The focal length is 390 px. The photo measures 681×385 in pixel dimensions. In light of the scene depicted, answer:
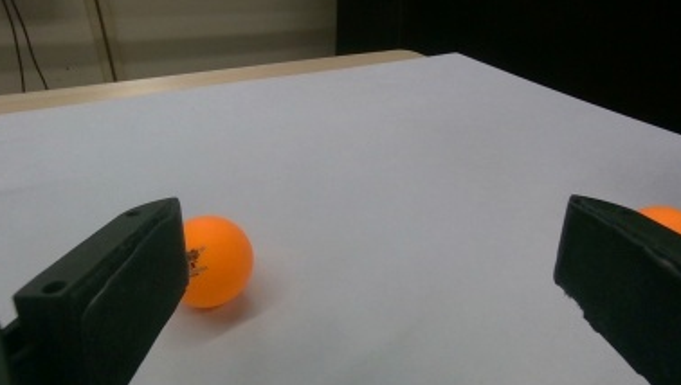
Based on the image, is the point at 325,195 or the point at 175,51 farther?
the point at 175,51

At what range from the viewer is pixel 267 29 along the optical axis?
1.57 meters

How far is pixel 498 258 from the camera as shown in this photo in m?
0.23

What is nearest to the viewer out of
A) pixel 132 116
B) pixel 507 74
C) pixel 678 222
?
pixel 678 222

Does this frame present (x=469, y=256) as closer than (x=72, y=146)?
Yes

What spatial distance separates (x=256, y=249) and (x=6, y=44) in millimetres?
1373

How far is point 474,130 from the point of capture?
0.37 metres

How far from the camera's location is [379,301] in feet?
0.63

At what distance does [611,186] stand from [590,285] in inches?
11.18

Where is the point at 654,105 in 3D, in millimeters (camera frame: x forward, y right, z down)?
(744, 594, -165)

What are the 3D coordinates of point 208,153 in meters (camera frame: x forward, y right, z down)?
(0.286, -0.098, -0.029)

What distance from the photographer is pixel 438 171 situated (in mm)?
299

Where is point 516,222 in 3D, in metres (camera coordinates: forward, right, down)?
(0.257, 0.114, 0.019)

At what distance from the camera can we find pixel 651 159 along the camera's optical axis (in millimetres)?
353

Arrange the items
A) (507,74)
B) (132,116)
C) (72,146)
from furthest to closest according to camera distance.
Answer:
(507,74)
(132,116)
(72,146)

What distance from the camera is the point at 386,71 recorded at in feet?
1.58

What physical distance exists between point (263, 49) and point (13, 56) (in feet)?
2.72

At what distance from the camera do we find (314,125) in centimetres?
34.2

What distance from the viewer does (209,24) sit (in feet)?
4.68

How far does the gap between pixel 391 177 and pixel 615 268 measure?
21.7 cm

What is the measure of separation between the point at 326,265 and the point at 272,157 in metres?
0.11

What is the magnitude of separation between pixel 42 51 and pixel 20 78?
0.11 m

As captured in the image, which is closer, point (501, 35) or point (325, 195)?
point (325, 195)
